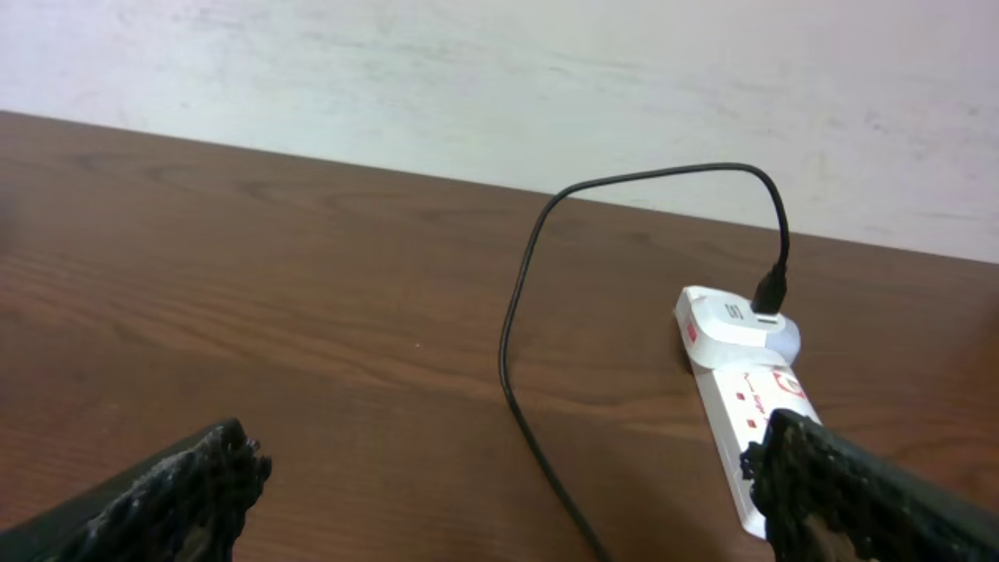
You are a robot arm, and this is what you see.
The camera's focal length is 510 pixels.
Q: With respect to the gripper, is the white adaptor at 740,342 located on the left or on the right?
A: right
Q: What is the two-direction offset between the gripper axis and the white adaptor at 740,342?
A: 0.162 meters right; 0.107 meters down
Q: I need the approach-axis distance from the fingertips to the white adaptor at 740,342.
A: about 0.217 meters
